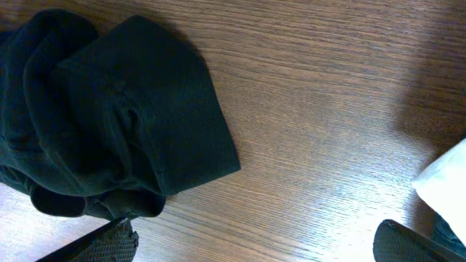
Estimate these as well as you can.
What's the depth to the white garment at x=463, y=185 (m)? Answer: The white garment at x=463, y=185 is at a depth of 0.142 m.
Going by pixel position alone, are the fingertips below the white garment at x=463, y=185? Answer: Yes.
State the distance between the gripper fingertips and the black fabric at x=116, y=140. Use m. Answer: The black fabric at x=116, y=140 lies roughly 0.148 m from the fingertips.
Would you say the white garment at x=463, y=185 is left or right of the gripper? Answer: The white garment at x=463, y=185 is positioned to the gripper's right.
